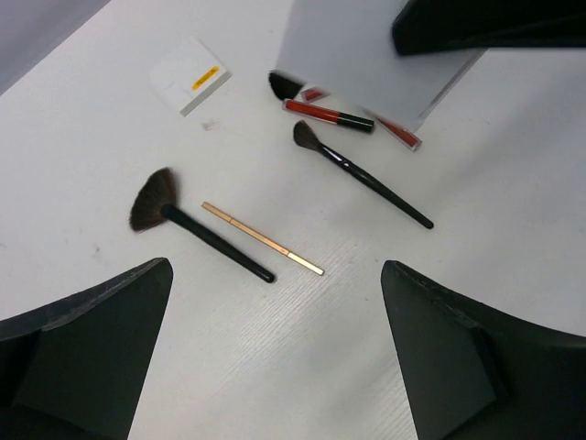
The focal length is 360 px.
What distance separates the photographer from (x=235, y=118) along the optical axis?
0.415 m

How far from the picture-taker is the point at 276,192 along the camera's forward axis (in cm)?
38.6

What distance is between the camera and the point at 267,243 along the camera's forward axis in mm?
370

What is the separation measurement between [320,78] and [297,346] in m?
0.260

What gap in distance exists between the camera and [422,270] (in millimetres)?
342

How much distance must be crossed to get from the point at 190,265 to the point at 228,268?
42 millimetres

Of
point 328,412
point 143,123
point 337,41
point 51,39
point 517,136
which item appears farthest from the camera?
point 51,39

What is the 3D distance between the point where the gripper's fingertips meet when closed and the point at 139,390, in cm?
6.6

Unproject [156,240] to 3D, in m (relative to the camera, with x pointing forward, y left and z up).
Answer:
(0.397, 0.148, -0.016)

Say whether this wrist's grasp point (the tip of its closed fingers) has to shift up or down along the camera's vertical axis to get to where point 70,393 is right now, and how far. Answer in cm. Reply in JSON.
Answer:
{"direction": "down", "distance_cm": 2.2}

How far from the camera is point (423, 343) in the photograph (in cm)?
10.4

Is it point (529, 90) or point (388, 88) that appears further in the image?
point (529, 90)

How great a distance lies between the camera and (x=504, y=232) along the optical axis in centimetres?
33.7

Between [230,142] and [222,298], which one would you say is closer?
[222,298]

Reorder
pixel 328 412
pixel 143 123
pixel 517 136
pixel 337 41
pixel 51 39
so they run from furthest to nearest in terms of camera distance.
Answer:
pixel 51 39 > pixel 143 123 > pixel 517 136 > pixel 328 412 > pixel 337 41

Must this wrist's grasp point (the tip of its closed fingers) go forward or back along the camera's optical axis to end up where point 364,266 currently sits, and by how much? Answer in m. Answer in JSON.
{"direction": "forward", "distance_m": 0.203}

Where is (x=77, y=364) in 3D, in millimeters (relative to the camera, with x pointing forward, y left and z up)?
(85, 51, -33)

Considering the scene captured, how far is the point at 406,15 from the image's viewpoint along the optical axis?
126 millimetres

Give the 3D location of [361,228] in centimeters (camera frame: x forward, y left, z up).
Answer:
(36.1, -7.2, -0.3)

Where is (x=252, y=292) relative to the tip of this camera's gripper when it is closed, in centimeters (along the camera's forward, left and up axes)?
(21.7, 3.2, -5.1)

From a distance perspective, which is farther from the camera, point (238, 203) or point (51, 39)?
point (51, 39)

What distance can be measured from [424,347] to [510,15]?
10.8 centimetres

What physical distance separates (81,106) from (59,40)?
0.134 metres

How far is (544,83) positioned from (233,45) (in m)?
0.348

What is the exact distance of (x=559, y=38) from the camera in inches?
4.32

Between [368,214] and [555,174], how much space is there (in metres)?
0.181

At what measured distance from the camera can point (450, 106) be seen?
14.69 inches
